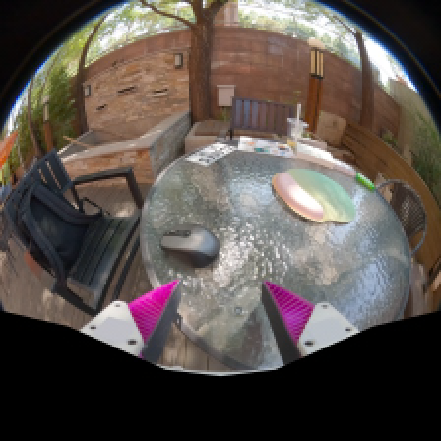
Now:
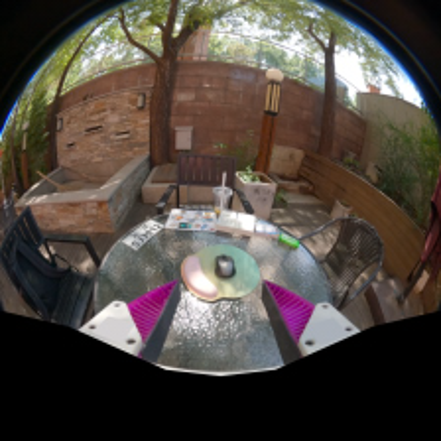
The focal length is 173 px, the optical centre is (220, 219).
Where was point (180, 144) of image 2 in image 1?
[222, 101]
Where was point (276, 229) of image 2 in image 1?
[352, 168]
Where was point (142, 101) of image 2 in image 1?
[180, 60]
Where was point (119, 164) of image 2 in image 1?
[156, 121]
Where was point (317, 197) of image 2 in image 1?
[359, 168]
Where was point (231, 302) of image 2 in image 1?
[338, 226]
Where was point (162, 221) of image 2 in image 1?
[232, 144]
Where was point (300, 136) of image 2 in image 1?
[342, 106]
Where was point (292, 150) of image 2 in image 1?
[335, 118]
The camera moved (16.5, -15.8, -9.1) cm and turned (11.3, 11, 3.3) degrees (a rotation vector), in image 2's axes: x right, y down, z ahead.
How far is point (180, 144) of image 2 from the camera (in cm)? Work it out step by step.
Same point in image 1: (222, 101)
Lens distortion: too large to triangulate
Depth by eye ~ 301.5 cm
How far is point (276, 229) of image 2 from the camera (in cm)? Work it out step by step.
Same point in image 1: (352, 168)
Lens distortion: too large to triangulate
Depth by eye ~ 72.3 cm
